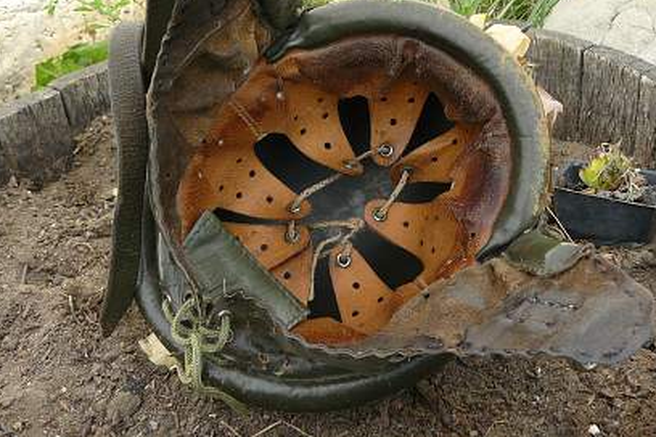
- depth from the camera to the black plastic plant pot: 40.1 inches
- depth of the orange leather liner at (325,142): 35.8 inches
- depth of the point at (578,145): 43.3 inches
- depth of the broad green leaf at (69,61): 48.5 inches
